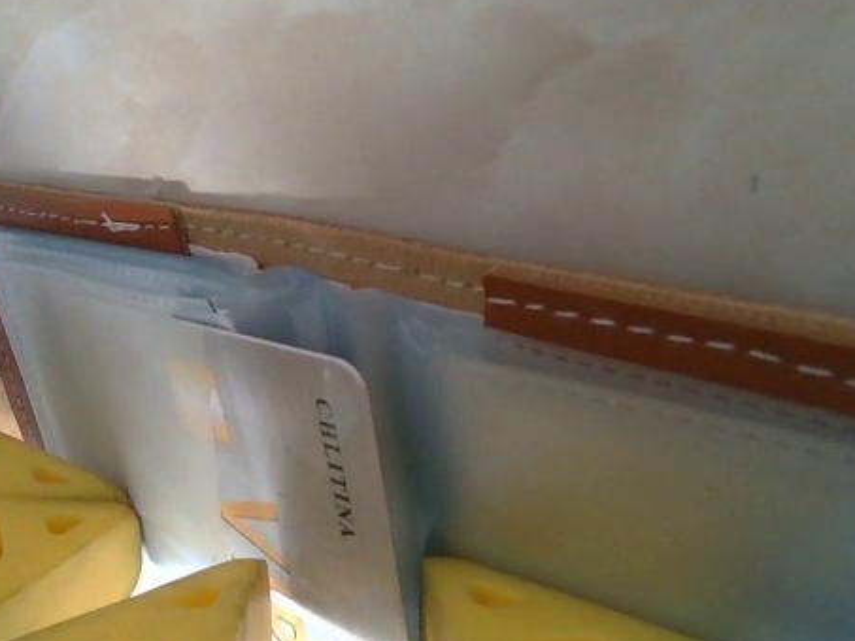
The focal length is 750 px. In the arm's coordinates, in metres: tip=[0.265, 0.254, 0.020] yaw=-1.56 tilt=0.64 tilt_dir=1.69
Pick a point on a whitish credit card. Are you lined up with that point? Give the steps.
Whitish credit card: at (314, 457)
Where the gripper would land if lowered vertically: (347, 593)
Offset right in the image ~ -0.005 m
Offset up in the image ~ 0.020 m
Image right, in the arm's axes = (cos(yaw), sin(yaw)) = (cos(-1.56), sin(-1.56)) = (0.011, -1.000)
Image up, in the arm's axes = (-sin(yaw), cos(yaw)) = (1.000, 0.011)
Move = offset right * image right + offset up * image up = -0.005 * (0.011, -1.000) + 0.020 * (1.000, 0.011) = (0.020, 0.005) m
Target = tip + move = (0.265, 0.254) + (0.020, 0.005) = (0.285, 0.259) m
Length of the move = sqrt(0.020**2 + 0.005**2) = 0.021 m
Lined up (within 0.02 m)? 0.021 >= 0.02, so no
